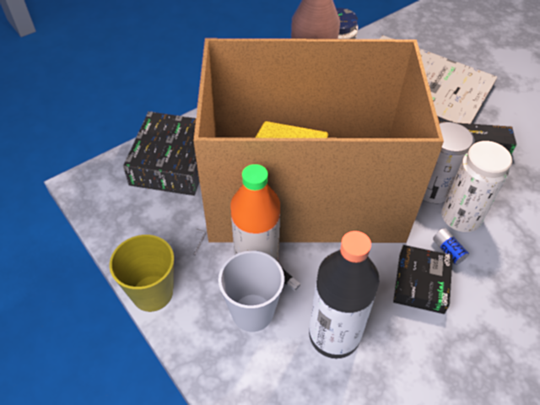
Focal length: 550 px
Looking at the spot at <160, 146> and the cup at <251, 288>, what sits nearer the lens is the cup at <251, 288>.
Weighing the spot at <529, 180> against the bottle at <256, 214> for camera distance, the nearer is the bottle at <256, 214>.
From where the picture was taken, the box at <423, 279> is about 76.5 cm away.
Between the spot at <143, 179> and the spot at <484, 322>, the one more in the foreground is the spot at <484, 322>.
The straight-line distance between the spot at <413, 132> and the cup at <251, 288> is 31.5 cm.
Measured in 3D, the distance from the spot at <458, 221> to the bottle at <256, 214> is 33.5 cm.
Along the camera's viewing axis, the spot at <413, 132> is 77.9 cm out.
